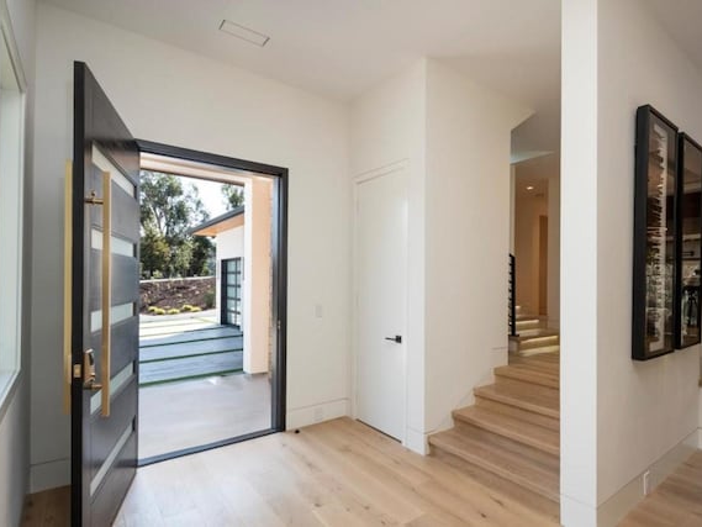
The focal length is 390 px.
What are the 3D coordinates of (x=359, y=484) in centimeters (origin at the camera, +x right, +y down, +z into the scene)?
(6, 152, 270)

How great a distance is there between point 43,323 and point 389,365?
2.55 meters

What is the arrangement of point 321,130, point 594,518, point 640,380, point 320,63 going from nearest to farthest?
point 594,518, point 640,380, point 320,63, point 321,130

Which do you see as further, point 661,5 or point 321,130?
point 321,130

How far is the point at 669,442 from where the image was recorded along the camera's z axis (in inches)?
109

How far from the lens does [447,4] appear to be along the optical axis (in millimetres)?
2552

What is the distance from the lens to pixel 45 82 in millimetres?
2603

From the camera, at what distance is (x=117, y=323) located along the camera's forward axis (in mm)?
2423

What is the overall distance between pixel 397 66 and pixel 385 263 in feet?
5.57

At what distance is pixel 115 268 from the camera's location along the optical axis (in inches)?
90.4

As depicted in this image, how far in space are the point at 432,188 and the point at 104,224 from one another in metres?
2.29

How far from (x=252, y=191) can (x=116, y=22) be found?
127 inches

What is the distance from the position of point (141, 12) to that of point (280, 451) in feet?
11.1

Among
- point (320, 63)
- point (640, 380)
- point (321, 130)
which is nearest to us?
point (640, 380)

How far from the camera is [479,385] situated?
138 inches

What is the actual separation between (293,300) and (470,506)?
2148 millimetres

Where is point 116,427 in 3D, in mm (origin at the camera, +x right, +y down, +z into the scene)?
(-1388, 973, 2372)

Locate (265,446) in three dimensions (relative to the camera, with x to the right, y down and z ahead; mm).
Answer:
(-708, 1526, 3308)

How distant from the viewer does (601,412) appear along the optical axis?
2.09 m

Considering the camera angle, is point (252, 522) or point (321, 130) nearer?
point (252, 522)

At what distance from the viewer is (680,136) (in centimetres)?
270

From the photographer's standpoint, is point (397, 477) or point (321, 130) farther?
point (321, 130)

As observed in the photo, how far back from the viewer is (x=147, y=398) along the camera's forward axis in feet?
15.7
